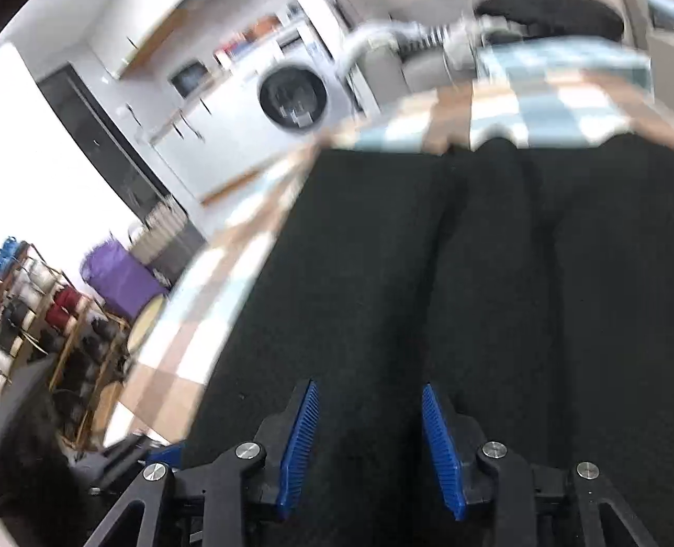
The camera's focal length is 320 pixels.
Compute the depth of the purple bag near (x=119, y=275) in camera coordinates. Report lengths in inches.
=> 50.2 in.
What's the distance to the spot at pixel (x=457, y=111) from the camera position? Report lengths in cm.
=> 44.1 cm.
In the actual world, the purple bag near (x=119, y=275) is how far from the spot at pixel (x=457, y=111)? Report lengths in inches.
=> 59.1 in.
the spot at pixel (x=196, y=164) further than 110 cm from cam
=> Yes.
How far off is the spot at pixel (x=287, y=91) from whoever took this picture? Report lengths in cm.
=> 182.1 cm.
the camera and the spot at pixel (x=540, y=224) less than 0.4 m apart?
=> Yes.
